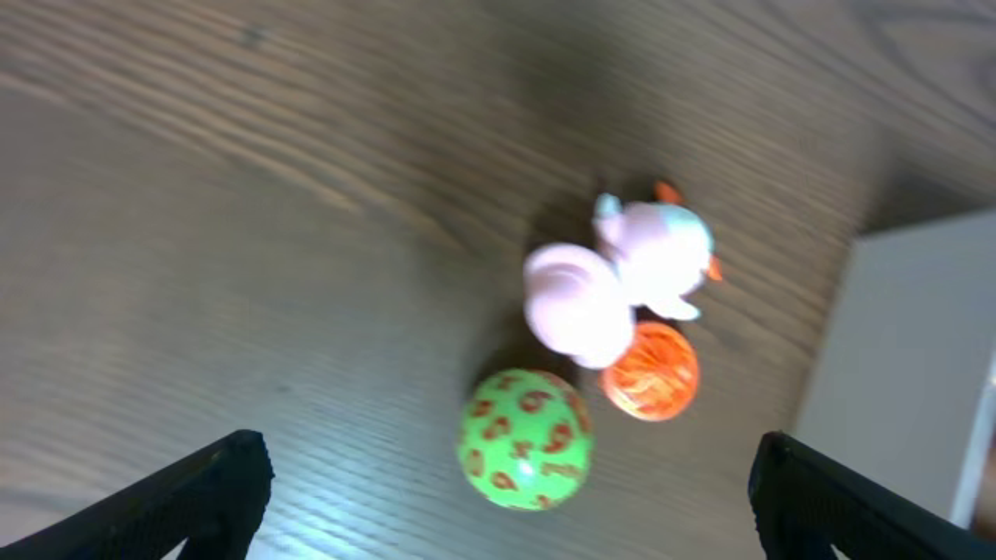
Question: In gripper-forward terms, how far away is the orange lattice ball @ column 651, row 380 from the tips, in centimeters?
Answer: approx. 14.7 centimeters

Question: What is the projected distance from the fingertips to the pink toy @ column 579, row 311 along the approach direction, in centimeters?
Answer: approx. 14.2 centimeters

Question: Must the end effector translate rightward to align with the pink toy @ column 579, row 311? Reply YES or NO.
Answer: YES

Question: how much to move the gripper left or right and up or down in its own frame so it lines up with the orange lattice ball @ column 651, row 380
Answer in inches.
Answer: right by 3.2 inches, down by 3.7 inches

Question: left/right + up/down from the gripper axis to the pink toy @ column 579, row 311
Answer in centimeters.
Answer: right by 3.9 centimeters, down by 4.9 centimeters

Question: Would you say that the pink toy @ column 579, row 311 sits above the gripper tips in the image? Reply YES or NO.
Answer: YES

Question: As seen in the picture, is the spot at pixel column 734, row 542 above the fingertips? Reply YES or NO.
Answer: NO

